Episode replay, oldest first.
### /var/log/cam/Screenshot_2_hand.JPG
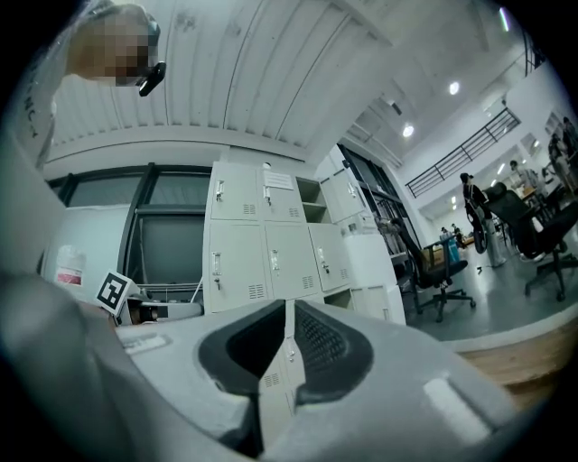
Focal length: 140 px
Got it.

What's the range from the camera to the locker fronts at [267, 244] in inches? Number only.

29.3

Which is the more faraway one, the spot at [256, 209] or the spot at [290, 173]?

spot at [290, 173]

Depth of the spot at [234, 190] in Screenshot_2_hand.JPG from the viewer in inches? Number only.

30.9

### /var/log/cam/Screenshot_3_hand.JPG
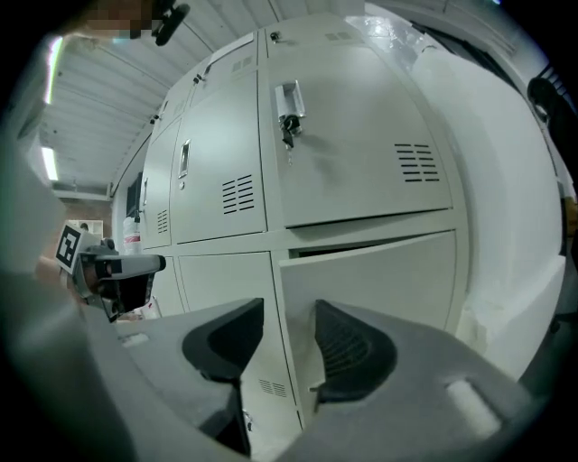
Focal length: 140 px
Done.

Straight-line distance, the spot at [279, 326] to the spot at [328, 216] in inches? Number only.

8.0

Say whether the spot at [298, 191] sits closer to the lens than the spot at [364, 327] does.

No.

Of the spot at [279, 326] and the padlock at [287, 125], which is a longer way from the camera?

spot at [279, 326]

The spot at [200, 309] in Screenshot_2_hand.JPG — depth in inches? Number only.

7.8

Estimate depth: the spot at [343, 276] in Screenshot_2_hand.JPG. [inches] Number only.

34.0

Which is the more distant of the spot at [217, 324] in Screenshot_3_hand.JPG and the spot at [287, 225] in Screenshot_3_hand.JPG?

spot at [287, 225] in Screenshot_3_hand.JPG

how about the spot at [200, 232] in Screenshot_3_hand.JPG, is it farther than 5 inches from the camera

Yes.

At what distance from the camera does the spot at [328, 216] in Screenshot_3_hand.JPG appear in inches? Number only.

6.8

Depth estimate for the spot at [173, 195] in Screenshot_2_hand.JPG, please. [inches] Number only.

51.9

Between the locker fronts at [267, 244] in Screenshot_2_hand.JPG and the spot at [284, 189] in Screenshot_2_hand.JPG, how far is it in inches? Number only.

17.7

